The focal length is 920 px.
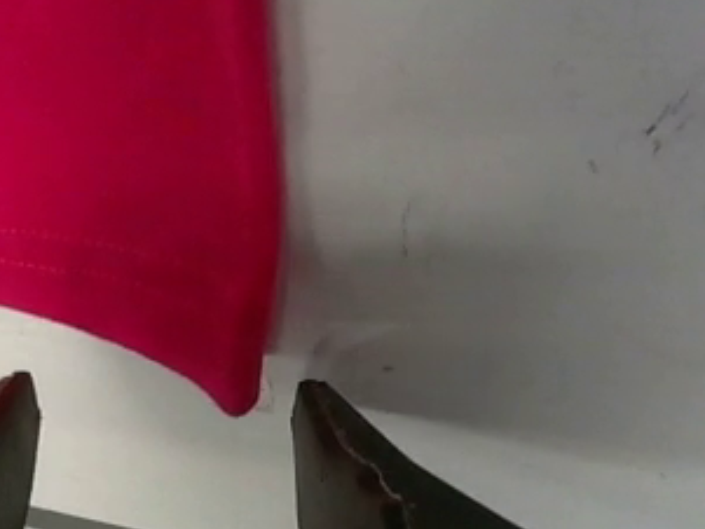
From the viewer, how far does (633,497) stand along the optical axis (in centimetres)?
14.7

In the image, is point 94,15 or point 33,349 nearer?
point 94,15

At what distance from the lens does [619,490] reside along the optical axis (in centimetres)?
14.7

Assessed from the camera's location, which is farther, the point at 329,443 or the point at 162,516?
the point at 162,516

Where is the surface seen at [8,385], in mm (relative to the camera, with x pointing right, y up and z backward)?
(-52, -18, -133)

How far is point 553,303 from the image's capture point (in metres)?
0.126

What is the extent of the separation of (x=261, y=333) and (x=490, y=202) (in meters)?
0.044

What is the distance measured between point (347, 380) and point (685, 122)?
0.066 metres

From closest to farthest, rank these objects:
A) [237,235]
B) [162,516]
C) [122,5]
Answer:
[122,5] < [237,235] < [162,516]

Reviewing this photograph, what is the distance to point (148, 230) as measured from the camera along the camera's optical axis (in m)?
0.137

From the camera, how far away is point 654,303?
0.399 feet

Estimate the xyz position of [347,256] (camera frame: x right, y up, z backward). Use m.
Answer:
(-0.001, 0.001, -0.131)

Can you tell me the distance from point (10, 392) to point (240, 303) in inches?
1.45

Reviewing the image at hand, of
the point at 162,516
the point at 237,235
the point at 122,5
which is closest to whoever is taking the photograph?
the point at 122,5

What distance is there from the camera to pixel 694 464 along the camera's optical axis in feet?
0.455

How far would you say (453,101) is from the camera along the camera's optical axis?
0.110m

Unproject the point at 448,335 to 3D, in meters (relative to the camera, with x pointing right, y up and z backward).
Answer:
(0.013, -0.010, -0.136)

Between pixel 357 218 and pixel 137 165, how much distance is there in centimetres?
3.2

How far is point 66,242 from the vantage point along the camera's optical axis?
14.3 centimetres

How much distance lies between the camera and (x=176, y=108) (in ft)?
0.391

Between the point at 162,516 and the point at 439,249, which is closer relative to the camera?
the point at 439,249

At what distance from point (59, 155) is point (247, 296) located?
35mm
